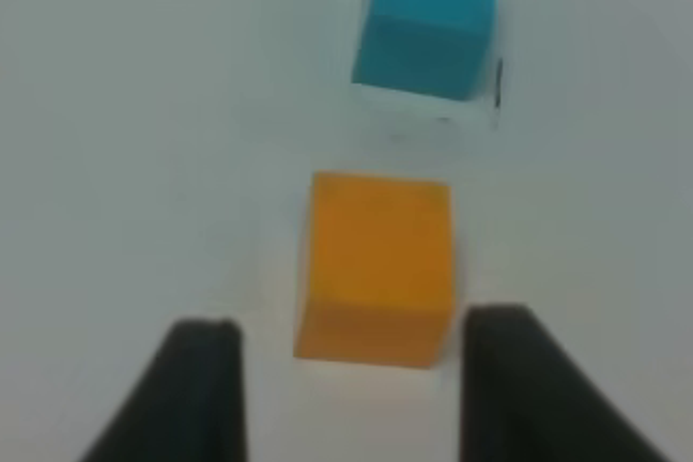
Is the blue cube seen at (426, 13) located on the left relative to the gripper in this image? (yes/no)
no
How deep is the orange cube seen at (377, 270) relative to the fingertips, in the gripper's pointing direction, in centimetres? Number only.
20.0
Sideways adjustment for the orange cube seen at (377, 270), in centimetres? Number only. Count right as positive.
2.5
